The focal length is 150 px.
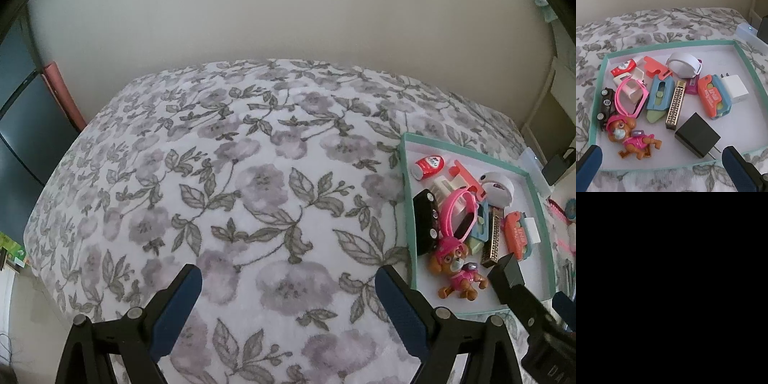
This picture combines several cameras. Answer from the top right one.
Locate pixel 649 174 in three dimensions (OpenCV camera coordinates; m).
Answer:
(-0.030, 0.111, 0.181)

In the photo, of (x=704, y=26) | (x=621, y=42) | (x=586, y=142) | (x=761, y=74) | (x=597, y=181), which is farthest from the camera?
(x=704, y=26)

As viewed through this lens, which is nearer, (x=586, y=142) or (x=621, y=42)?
(x=586, y=142)

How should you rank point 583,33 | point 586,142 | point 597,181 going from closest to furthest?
point 597,181 → point 586,142 → point 583,33

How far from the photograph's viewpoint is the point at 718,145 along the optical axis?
0.199 meters

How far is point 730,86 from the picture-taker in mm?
222

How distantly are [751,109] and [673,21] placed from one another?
12.70 inches

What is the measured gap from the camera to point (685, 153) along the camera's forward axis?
7.70 inches

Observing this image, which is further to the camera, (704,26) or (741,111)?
(704,26)

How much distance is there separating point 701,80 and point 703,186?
163 mm

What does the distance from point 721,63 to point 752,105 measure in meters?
0.108

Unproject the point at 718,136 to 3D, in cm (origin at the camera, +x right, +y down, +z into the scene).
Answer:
(6.3, 5.3, 18.1)

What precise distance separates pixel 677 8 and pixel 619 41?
0.243 meters

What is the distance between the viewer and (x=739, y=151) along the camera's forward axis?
0.192 m

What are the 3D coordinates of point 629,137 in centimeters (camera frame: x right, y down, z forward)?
(-5.8, 5.6, 18.6)

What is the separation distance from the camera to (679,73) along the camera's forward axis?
0.262 meters

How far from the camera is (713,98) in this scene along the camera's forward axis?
21.3 cm

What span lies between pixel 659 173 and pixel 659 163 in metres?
0.014

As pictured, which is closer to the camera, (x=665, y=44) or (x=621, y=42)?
(x=665, y=44)

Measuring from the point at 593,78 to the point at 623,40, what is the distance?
126 mm

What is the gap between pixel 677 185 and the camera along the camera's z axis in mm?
172

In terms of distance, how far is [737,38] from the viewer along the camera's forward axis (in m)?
0.344

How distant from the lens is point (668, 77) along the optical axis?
24.6 cm
